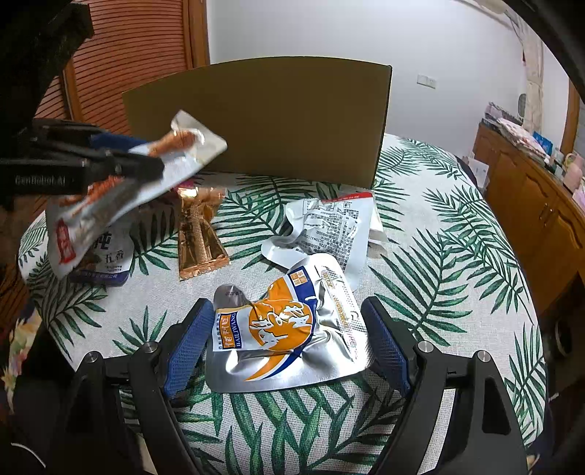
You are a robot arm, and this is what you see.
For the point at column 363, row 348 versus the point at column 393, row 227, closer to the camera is the point at column 363, row 348.
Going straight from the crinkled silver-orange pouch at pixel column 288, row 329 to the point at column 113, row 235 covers 6.6 inches.
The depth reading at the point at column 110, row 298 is 4.8 inches.
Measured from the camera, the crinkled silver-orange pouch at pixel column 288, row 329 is 3.9 inches away.
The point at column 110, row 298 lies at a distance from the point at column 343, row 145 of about 8.9 inches.
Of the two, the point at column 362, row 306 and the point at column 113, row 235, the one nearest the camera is the point at column 362, row 306.
